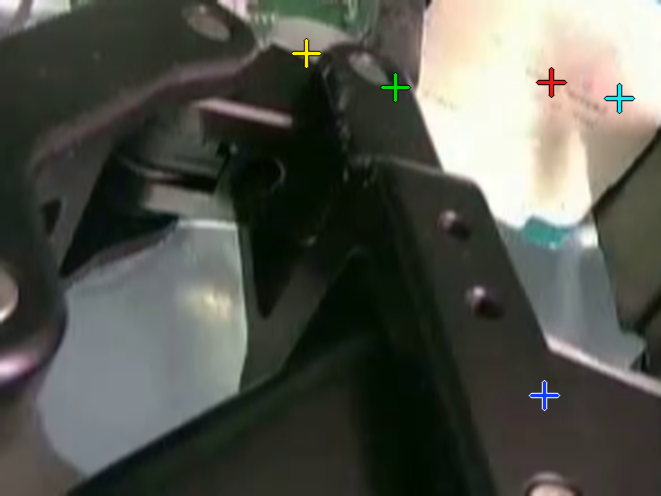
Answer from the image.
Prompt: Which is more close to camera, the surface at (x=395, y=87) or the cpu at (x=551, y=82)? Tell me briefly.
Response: The surface at (x=395, y=87) is in front.

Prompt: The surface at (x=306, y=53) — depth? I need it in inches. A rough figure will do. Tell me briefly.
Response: Close to 5 inches.

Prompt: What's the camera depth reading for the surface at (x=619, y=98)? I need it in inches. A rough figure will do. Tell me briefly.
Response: Roughly 6 inches.

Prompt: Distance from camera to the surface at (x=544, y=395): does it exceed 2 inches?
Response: Yes.

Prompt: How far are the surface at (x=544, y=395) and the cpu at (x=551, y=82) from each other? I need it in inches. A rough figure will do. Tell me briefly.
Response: ~3 inches

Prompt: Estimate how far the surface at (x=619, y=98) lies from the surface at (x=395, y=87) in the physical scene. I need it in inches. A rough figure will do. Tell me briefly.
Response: The distance is about 2 inches.

